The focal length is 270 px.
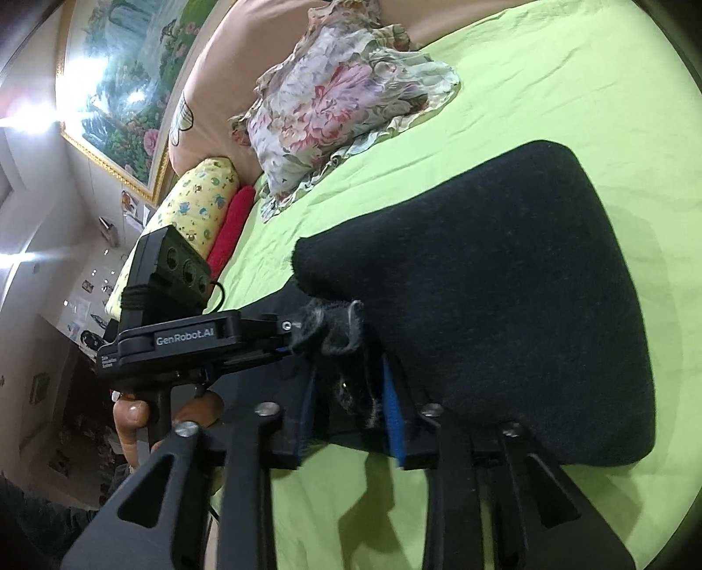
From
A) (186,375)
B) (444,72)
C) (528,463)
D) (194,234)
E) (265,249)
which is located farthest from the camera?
(194,234)

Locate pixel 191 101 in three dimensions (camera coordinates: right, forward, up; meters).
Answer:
(-0.376, 0.441, 0.447)

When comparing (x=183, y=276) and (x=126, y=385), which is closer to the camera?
(x=126, y=385)

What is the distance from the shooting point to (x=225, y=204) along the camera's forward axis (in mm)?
636

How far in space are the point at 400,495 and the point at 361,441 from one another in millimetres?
43

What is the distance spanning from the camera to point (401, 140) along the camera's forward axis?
293mm

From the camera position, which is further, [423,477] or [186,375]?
[186,375]

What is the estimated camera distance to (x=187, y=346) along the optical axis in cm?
10.5

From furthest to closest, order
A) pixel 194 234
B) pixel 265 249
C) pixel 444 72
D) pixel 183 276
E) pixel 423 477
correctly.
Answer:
pixel 194 234 > pixel 265 249 > pixel 444 72 > pixel 183 276 > pixel 423 477

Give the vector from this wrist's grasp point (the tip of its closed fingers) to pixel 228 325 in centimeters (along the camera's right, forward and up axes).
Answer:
(-5.5, -1.7, 2.0)

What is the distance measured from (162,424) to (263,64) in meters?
0.56

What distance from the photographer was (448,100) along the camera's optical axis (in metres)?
0.25

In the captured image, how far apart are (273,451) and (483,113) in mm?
301

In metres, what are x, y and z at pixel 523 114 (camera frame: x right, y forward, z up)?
(0.150, 0.159, 0.150)

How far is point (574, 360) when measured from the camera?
7.2 cm

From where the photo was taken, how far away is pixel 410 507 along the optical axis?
3.78 inches

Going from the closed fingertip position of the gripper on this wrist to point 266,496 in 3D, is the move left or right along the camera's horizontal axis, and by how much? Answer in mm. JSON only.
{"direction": "left", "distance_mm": 21}

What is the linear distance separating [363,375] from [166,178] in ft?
4.76

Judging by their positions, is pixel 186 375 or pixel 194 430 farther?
pixel 186 375

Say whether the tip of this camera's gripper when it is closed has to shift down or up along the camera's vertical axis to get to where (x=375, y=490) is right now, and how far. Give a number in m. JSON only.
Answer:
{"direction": "down", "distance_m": 0.073}

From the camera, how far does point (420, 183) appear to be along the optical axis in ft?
0.79

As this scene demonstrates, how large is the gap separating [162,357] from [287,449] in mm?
81

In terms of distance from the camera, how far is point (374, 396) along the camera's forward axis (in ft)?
0.36

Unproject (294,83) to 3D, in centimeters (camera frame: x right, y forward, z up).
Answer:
(-8.8, 33.8, 33.4)

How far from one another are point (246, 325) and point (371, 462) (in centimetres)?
10.3

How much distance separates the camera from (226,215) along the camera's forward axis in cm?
64.5

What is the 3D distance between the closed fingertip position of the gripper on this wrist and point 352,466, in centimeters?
7.1
